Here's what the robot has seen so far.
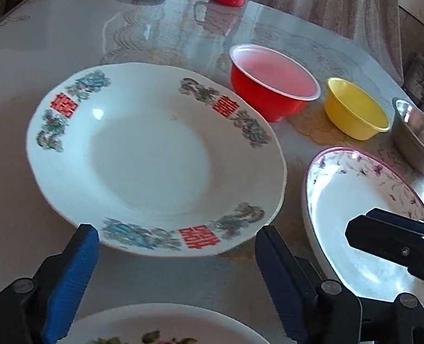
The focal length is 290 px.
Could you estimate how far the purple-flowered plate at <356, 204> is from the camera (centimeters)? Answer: 26.7 cm
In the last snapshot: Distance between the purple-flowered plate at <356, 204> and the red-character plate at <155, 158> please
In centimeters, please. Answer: 20.4 cm
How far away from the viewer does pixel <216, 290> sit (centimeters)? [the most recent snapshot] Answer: 18.3 cm
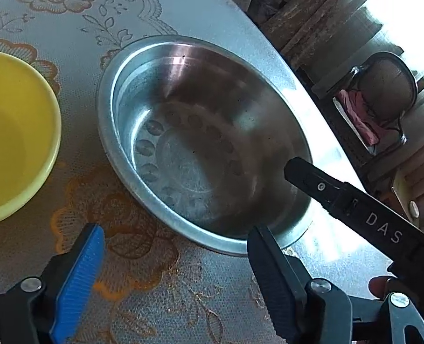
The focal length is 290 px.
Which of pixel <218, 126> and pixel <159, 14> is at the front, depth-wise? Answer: Pixel <218, 126>
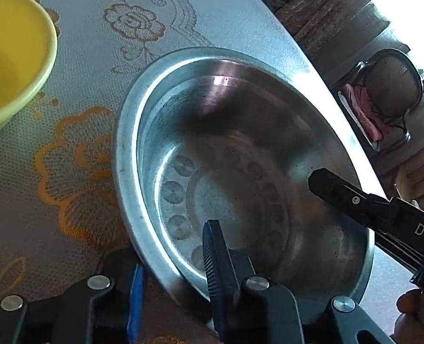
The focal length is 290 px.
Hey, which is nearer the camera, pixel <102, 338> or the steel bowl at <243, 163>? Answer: Pixel <102, 338>
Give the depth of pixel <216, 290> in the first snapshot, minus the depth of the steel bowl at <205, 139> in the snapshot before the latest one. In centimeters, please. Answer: -5.9 cm
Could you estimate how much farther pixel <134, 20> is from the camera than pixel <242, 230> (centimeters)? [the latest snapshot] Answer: 4.1 cm
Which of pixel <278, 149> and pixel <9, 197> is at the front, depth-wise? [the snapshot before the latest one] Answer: Pixel <9, 197>
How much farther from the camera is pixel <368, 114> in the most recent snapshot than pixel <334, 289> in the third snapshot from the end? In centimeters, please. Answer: 162.8 cm
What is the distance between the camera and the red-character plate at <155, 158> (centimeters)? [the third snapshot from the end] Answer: 23.8 cm
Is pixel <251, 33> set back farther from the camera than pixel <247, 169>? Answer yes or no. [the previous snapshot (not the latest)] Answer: Yes
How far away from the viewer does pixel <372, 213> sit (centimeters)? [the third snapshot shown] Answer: 15.5 cm
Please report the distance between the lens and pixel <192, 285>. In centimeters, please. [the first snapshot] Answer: 18.0 cm
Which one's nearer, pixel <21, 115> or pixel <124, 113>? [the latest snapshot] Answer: Pixel <124, 113>
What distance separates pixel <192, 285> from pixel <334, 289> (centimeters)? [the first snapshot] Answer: 12.0 cm
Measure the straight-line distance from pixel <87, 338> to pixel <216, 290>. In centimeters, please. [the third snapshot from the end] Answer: 9.1 cm
